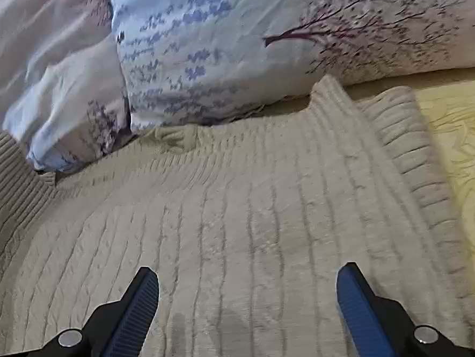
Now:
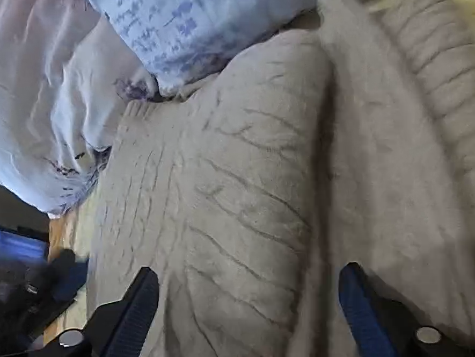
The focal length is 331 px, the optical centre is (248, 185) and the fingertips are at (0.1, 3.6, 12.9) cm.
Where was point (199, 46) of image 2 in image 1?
[195, 93]
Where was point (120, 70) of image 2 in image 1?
[99, 93]
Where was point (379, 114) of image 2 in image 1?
[355, 164]
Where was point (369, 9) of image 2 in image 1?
[351, 101]
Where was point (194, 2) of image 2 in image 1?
[211, 53]
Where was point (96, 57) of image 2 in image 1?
[84, 71]
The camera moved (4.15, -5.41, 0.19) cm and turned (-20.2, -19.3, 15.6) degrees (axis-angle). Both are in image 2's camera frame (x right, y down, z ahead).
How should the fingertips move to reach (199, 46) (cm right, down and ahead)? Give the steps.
Match in image 1: (195, 93)
Lens distortion: too large to triangulate
Depth by eye ≈ 21.0 cm
Right of the camera ≈ -3.3 cm
Down from the camera ≈ -9.5 cm
Offset = (right, down, depth) - fingertips = (-3.3, -9.5, 21.0) - (0.1, 3.6, 12.9) = (-3.4, -13.1, 8.1) cm
Would closing now pinch that exact spot? no
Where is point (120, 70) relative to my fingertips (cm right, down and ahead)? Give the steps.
Match in image 1: (99, 93)
Lens distortion: too large to triangulate
Depth by eye ≈ 28.7 cm
Right of the camera ≈ -12.3 cm
Down from the camera ≈ -11.0 cm
Offset = (right, down, depth) - fingertips = (-12.3, -11.0, 28.7) - (0.1, 3.6, 12.9) = (-12.4, -14.6, 15.8) cm
Would closing now pinch that exact spot? no
